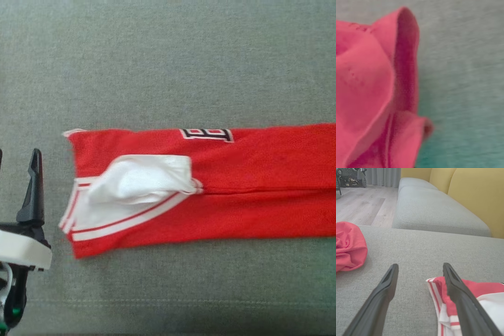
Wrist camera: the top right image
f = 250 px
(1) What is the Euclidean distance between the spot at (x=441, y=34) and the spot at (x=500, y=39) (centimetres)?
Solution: Around 2.8 cm.
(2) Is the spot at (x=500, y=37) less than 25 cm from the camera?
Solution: Yes.
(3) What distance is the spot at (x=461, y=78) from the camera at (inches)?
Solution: Around 5.0 in.
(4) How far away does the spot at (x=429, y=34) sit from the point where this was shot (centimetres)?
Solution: Around 14.0 cm.
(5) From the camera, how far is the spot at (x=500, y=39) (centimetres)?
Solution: Around 13.4 cm.
